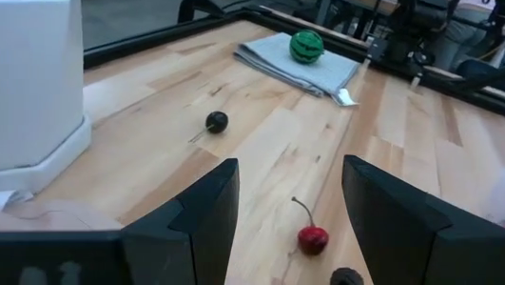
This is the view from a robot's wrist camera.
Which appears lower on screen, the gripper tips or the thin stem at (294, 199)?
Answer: the thin stem at (294, 199)
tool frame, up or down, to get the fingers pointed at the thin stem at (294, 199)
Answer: down
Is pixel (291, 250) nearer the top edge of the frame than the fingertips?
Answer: no
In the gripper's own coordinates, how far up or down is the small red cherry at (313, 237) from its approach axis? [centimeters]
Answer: down: 11.4 cm
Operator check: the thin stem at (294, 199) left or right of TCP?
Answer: right
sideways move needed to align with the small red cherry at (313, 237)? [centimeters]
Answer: right: 3.0 cm
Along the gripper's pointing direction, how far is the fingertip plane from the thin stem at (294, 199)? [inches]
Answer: roughly 5.6 in
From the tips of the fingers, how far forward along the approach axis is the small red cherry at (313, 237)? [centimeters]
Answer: roughly 9.6 cm
